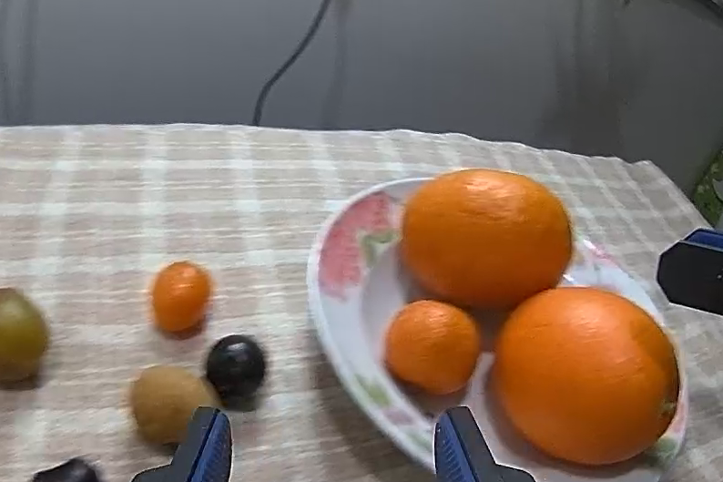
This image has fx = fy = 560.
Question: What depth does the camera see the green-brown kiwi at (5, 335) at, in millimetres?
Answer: Estimated at 165 millimetres.

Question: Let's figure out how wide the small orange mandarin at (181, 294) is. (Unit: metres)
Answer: Close to 0.024 metres.

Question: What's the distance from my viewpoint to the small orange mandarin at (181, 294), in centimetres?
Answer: Looks like 20.6 centimetres.

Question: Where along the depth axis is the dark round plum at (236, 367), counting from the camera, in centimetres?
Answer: The depth is 18.9 centimetres.

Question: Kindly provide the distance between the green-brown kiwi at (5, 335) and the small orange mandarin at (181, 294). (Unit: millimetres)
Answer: ~68 millimetres

